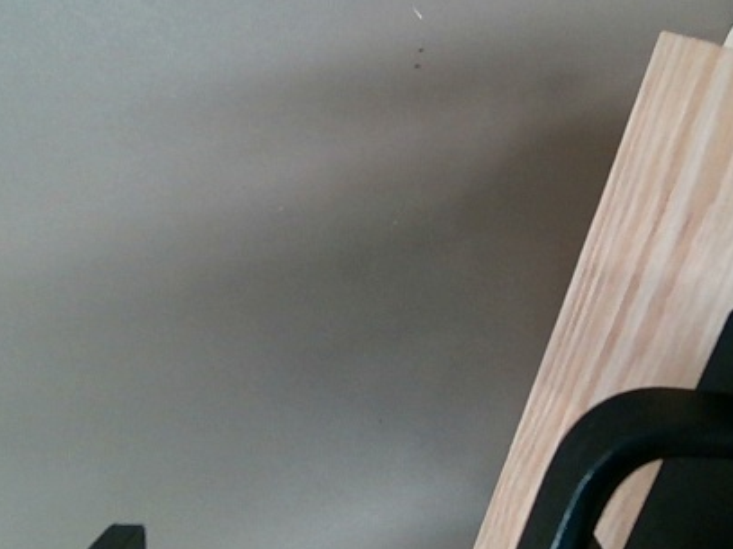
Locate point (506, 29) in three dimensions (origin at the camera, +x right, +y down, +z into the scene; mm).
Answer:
(67, -117, 331)

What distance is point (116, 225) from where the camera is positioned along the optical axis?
1.151 ft

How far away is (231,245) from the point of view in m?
0.36

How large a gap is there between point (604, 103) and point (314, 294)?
0.594 feet

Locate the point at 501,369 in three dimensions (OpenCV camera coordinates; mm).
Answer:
(81, 57, 417)

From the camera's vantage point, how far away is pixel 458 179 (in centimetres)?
36.1

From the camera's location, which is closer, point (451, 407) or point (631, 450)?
point (631, 450)

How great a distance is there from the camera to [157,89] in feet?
1.07

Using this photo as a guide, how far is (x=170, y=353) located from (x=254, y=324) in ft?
0.16

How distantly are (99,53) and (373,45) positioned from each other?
0.403 ft

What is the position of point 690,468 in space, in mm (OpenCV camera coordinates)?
(68, 41, 143)

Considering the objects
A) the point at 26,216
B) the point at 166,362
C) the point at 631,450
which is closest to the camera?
the point at 631,450

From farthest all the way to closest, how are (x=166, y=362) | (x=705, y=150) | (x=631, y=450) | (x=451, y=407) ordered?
1. (x=451, y=407)
2. (x=166, y=362)
3. (x=705, y=150)
4. (x=631, y=450)

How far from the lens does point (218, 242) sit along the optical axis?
14.21 inches

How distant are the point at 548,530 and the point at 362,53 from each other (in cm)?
25.2

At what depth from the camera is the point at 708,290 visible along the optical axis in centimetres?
15.0

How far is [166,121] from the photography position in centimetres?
33.2

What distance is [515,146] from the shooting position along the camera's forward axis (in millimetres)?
356

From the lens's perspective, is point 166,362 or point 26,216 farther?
point 166,362

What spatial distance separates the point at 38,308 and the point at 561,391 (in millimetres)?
280

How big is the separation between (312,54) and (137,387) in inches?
8.06

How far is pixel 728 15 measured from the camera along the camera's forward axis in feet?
1.11

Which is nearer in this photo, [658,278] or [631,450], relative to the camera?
[631,450]
